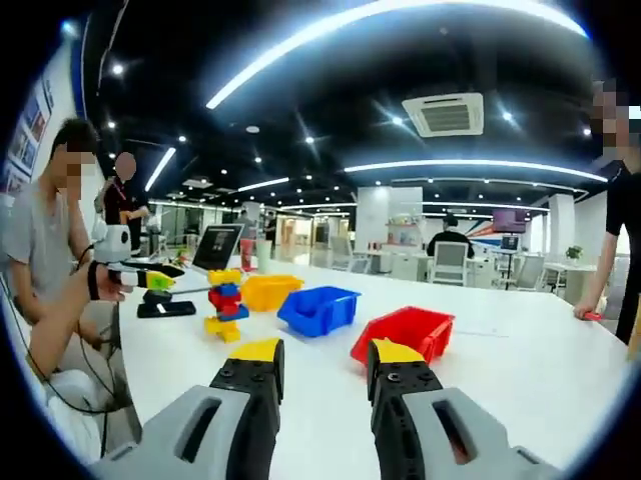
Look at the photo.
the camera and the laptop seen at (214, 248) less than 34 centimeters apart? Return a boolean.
false

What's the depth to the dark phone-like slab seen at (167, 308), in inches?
16.1 inches

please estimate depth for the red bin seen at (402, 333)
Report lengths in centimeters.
38.1 centimeters

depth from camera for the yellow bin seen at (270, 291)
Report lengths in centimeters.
55.3 centimeters

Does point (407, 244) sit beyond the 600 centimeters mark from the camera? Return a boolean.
false

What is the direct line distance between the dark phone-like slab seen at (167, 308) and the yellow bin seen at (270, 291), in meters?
0.294 meters

